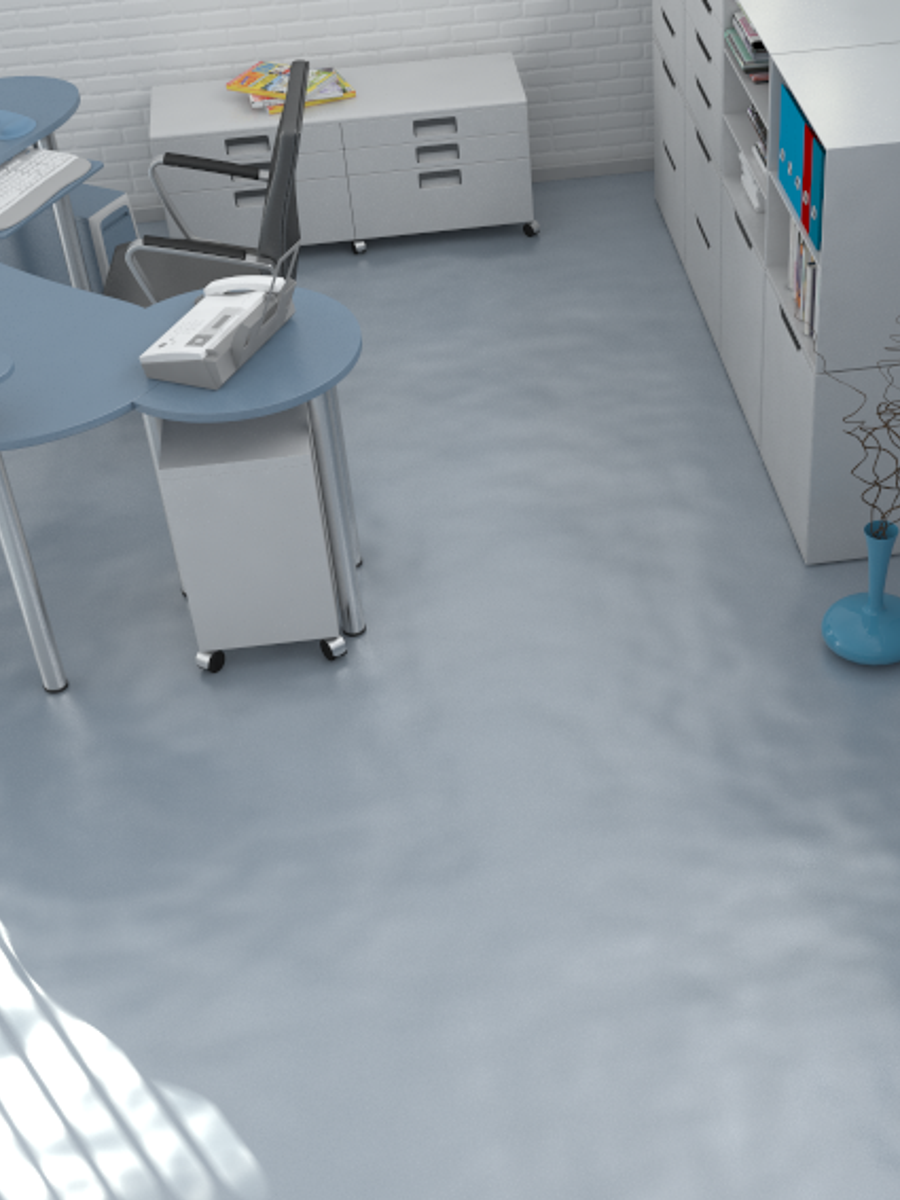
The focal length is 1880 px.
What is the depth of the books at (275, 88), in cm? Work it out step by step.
Edges: (246, 90), (354, 95)
Real size ~ 35.8 cm
Size in the image = sqrt((354 - 246)**2 + (95 - 90)**2) = 108 px
Depth = focal length * real size / size in the image = 1880 * 35.8 / 108 = 623.2 cm
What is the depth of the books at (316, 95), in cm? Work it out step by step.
Edges: (257, 98), (348, 81)
Real size ~ 31.0 cm
Size in the image = sqrt((348 - 257)**2 + (98 - 81)**2) = 93 px
Depth = focal length * real size / size in the image = 1880 * 31.0 / 93 = 626.7 cm
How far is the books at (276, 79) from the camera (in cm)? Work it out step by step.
Edges: (228, 81), (350, 93)
Real size ~ 40.6 cm
Size in the image = sqrt((350 - 228)**2 + (93 - 81)**2) = 123 px
Depth = focal length * real size / size in the image = 1880 * 40.6 / 123 = 620.6 cm
